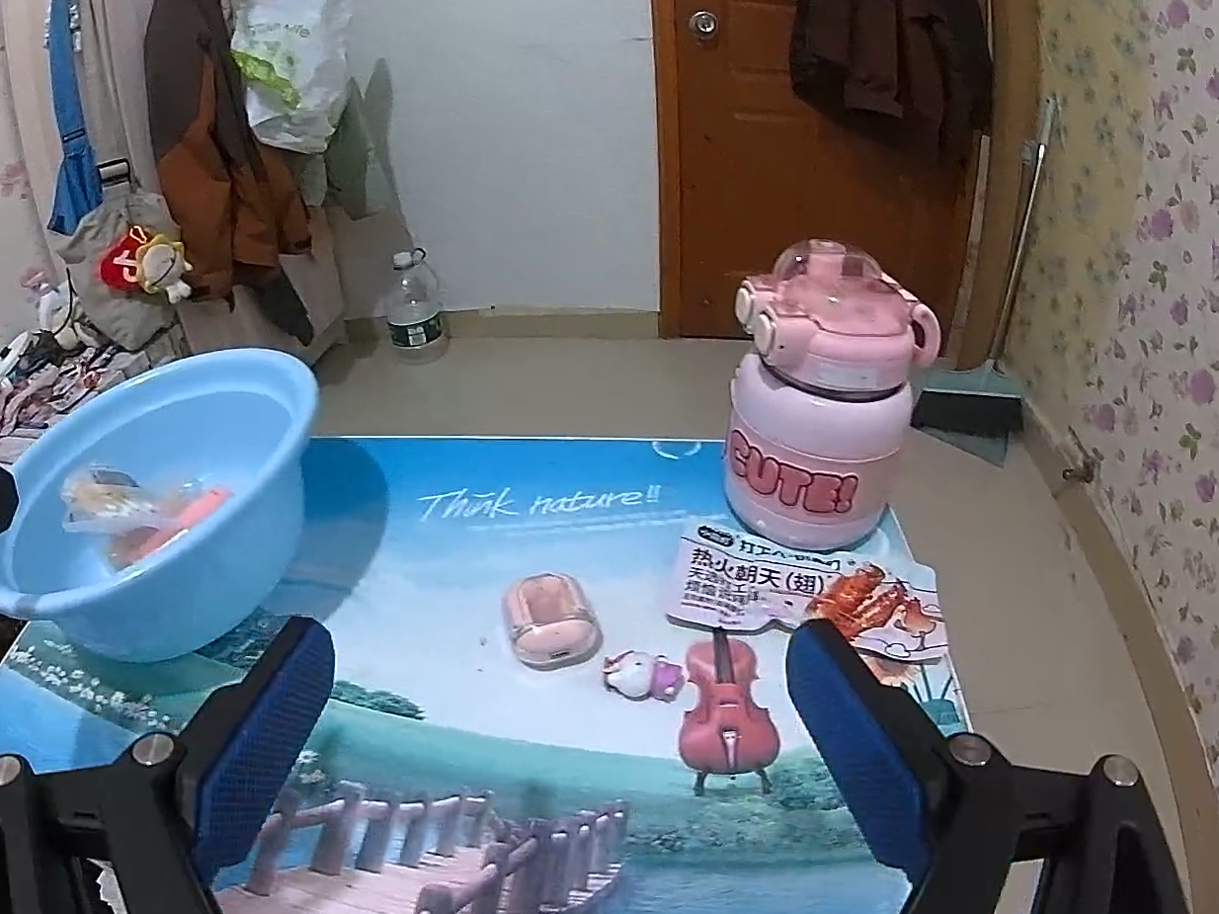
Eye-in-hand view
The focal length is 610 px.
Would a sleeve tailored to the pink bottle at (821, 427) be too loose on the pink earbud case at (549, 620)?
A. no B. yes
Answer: B.
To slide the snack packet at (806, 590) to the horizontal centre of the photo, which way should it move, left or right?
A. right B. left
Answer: B.
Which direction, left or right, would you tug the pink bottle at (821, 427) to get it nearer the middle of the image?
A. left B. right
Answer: A.
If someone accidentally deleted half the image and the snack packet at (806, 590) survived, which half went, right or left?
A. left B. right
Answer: A.
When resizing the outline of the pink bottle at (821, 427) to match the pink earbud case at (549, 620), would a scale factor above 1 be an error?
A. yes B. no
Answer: A.
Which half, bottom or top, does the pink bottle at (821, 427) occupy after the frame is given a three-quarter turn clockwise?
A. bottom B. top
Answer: B.
